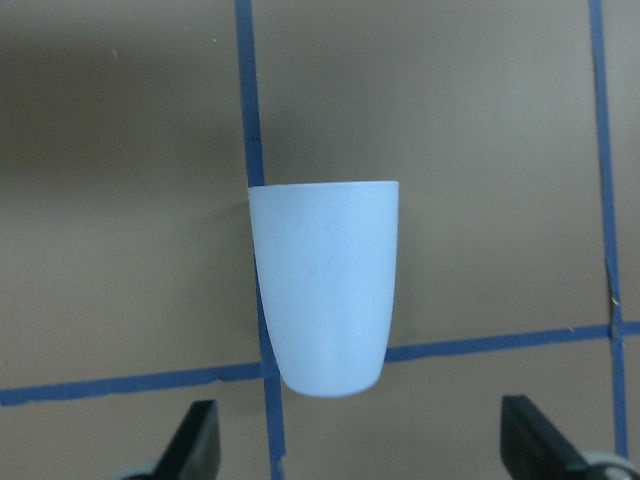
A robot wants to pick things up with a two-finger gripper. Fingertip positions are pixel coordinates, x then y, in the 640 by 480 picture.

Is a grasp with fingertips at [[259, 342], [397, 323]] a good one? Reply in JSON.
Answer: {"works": true}

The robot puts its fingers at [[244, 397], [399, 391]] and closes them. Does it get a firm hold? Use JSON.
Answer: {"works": false, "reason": "slips"}

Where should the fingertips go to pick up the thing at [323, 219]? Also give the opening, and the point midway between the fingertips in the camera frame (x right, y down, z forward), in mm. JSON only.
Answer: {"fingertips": [[244, 294], [408, 282]], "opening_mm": 87, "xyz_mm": [4, 24, 240]}

